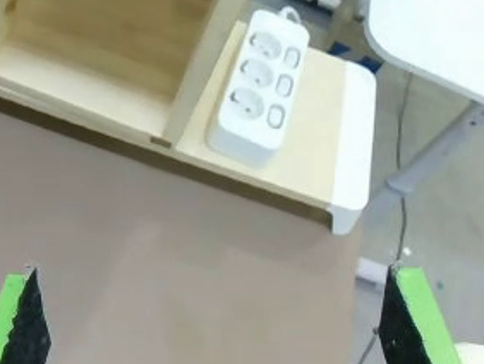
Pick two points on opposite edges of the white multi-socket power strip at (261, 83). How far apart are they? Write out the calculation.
True size ≈ 6.9 cm
Endpoints: (232, 72), (294, 96)
Apparent size = √((294 − 232)² + (96 − 72)²) = 66 px
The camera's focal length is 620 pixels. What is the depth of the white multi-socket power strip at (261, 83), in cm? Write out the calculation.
Distance from the camera = focal length × true size ÷ apparent size = 620 × 6.9 ÷ 66 = 64.8 cm
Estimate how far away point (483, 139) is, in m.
2.113
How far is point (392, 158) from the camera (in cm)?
191.6
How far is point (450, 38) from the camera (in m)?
0.945
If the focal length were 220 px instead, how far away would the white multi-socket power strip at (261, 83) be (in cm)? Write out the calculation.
Distance from the camera = focal length × true size ÷ apparent size = 220 × 6.9 ÷ 66 = 23.0 cm
